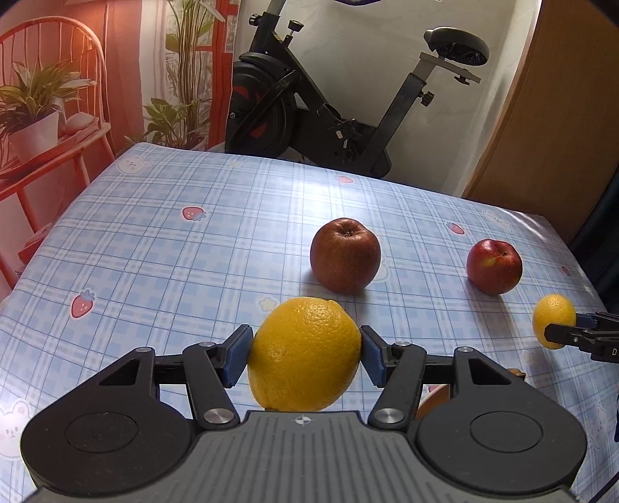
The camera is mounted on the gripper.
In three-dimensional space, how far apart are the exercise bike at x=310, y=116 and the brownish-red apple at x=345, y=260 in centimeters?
95.0
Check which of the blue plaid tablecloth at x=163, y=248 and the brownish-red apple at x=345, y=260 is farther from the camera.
blue plaid tablecloth
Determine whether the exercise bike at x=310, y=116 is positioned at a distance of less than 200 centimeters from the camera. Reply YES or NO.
YES.
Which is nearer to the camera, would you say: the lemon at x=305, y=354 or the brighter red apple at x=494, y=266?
lemon
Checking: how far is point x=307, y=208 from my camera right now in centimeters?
36.2
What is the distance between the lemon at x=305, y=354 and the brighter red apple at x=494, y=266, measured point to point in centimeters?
26.3
